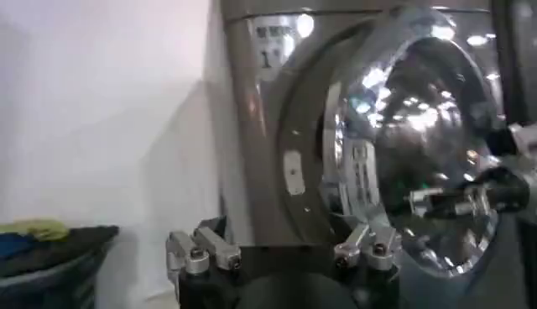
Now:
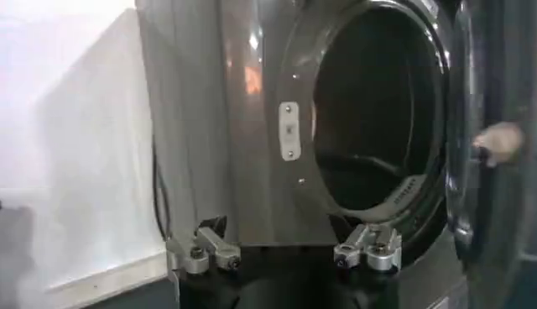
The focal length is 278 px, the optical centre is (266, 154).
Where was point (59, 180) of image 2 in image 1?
[153, 214]
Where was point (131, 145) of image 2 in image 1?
[203, 185]
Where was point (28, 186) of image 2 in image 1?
[134, 219]
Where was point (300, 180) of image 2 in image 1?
[306, 210]
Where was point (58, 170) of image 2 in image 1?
[153, 207]
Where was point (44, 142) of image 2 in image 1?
[144, 186]
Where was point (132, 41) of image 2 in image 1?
[202, 105]
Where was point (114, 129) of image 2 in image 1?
[190, 174]
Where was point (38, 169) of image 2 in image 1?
[140, 206]
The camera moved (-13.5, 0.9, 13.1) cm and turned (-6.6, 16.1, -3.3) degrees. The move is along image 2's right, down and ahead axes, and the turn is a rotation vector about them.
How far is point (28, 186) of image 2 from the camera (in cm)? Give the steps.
Match in image 1: (134, 219)
Lens distortion: small
Corrected for the turn = (134, 219) rotated by (6.6, -16.1, 3.3) degrees = (21, 184)
Disparity in x = 21 − 28 = -7 px, too small to triangulate
Estimated depth ≈ 81.8 cm
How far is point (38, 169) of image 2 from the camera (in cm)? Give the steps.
Match in image 1: (140, 206)
Lens distortion: small
Corrected for the turn = (140, 206) rotated by (6.6, -16.1, 3.3) degrees = (29, 169)
Disparity in x = 29 − 38 = -9 px, too small to triangulate
Estimated depth ≈ 82.5 cm
